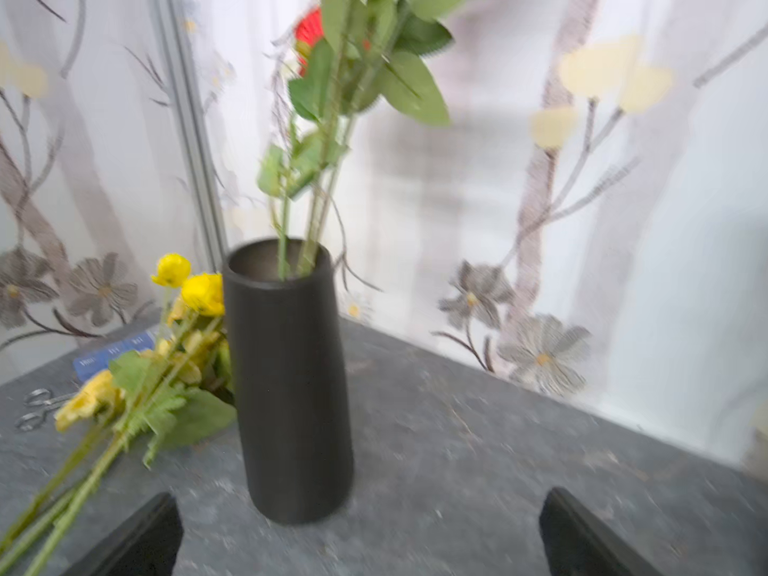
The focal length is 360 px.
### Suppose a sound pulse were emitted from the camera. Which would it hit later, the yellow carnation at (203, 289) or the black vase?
the yellow carnation

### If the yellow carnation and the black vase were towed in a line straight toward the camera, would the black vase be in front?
yes

